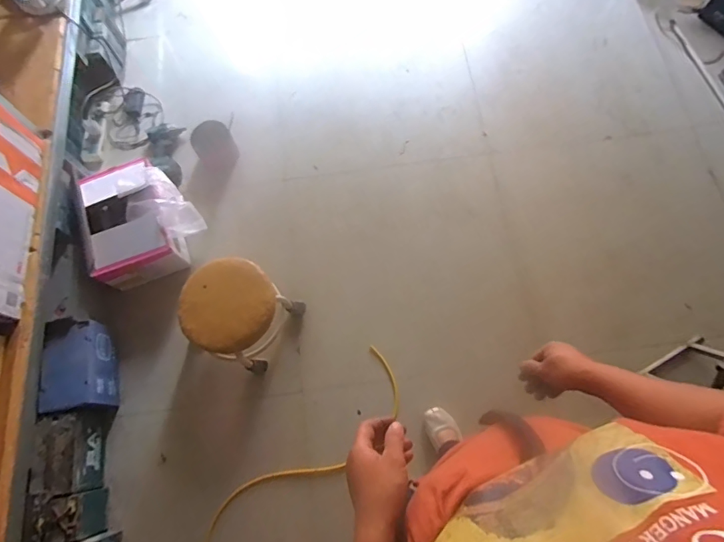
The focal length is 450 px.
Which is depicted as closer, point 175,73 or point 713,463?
point 713,463

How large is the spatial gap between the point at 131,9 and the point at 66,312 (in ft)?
4.680

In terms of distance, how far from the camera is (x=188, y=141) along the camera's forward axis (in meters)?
1.783

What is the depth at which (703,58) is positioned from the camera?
1.849 m

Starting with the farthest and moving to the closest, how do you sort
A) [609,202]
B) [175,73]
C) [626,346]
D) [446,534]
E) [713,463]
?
[175,73]
[609,202]
[626,346]
[446,534]
[713,463]

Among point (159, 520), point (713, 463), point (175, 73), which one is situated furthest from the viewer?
point (175, 73)

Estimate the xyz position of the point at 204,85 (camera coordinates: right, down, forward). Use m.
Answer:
(-0.666, -0.785, 1.912)

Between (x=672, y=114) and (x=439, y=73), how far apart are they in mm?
912

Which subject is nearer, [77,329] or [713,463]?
[713,463]

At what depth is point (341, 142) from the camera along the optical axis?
1808 millimetres

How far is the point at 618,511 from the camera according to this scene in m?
0.270

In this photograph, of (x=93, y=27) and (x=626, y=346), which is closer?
(x=626, y=346)

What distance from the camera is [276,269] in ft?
5.263

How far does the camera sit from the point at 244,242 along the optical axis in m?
1.632

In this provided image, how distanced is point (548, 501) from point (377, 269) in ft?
4.385

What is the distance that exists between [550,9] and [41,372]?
7.542ft

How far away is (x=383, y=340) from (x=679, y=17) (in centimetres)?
191.3

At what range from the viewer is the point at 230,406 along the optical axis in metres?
1.453

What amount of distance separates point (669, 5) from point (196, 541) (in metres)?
2.762

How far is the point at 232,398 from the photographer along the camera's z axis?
1.457 metres

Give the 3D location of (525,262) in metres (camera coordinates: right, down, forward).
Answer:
(0.587, -0.030, 1.623)

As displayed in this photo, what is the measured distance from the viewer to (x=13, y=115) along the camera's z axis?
1.228 meters

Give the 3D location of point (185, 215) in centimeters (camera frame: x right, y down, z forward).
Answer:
(-59.8, -18.6, 153.3)
